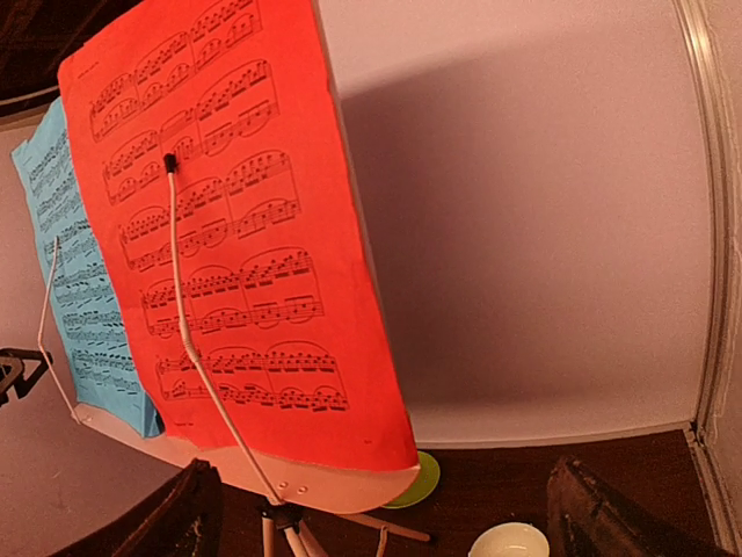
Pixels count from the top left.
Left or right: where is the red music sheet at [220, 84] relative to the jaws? Left
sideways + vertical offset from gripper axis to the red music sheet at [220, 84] Left: 8.1 centimeters, up: 10.6 centimeters
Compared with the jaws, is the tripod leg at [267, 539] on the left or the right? Left
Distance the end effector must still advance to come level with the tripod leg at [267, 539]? ~16.2 centimeters
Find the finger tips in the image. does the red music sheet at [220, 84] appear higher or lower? Higher
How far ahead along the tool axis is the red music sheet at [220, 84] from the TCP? ~13.3 centimeters
